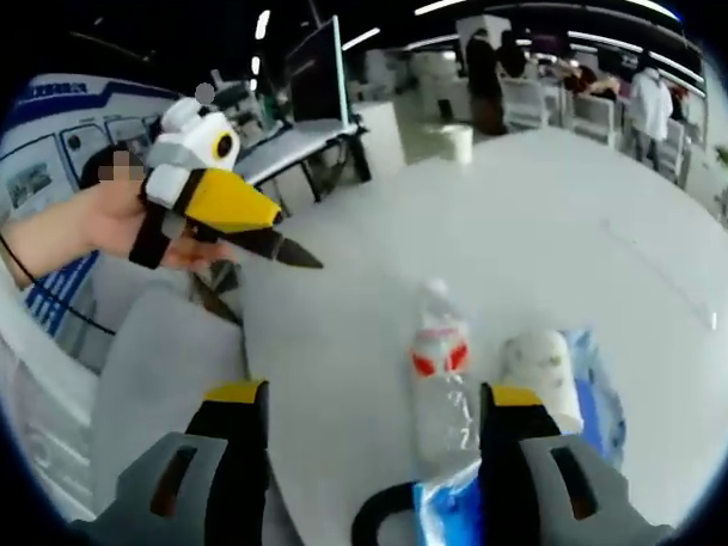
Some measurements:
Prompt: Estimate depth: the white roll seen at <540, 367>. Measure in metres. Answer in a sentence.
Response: In this image, the depth of the white roll seen at <540, 367> is roughly 0.136 metres.

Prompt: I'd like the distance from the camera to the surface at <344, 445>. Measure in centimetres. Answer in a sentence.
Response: From the lens, the surface at <344, 445> is about 19.5 centimetres away.

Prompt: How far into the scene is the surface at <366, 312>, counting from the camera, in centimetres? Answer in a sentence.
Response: In this image, the depth of the surface at <366, 312> is roughly 30.3 centimetres.

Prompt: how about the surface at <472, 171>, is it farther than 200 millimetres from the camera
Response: yes

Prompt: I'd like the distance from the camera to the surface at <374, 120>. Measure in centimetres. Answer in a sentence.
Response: Measured from the camera, the surface at <374, 120> is 167.8 centimetres away.

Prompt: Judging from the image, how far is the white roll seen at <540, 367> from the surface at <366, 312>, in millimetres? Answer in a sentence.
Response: The estimated distance from the surface at <366, 312> to the white roll seen at <540, 367> is 207 millimetres.

